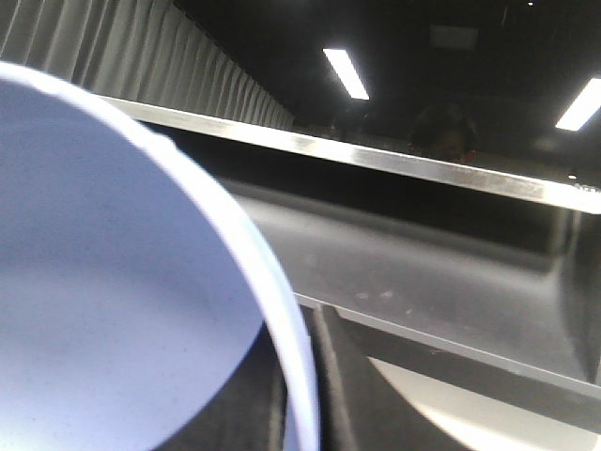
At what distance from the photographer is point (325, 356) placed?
89 millimetres

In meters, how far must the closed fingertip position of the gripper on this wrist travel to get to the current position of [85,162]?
0.08

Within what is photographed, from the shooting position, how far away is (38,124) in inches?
4.73

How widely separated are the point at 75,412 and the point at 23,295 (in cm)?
4.3

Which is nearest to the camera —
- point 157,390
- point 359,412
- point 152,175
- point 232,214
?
point 359,412

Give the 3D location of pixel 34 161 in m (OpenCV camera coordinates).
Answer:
(-0.078, -0.016, 0.133)

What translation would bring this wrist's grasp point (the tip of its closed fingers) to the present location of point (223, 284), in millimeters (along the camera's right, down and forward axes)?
(-26, -10, 29)

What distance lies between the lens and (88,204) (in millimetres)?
148

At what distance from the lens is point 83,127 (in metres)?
0.12

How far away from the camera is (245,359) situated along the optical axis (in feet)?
0.29

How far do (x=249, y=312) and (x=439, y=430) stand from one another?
0.288 ft

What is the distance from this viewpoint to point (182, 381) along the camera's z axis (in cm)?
15.1

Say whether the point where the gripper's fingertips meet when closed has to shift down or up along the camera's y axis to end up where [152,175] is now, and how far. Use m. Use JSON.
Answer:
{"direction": "up", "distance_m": 0.043}

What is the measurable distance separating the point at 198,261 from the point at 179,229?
0.040 feet

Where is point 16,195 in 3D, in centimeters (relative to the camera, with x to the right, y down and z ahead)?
(-8.9, -0.6, 14.3)

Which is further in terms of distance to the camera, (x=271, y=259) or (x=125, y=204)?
(x=125, y=204)

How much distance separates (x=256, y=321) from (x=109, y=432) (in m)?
0.06

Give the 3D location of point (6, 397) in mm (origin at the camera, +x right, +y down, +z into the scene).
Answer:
(-101, 62, 157)

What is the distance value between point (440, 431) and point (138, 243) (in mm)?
117

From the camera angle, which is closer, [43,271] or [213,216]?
[213,216]

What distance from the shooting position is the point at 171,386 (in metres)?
0.15

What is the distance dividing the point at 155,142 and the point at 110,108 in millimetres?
12

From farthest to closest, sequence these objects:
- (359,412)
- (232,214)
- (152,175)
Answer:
(152,175)
(232,214)
(359,412)

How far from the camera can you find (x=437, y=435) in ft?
0.21

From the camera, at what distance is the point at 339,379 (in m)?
0.08

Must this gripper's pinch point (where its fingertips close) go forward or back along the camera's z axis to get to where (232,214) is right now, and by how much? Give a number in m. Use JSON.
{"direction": "back", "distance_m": 0.026}
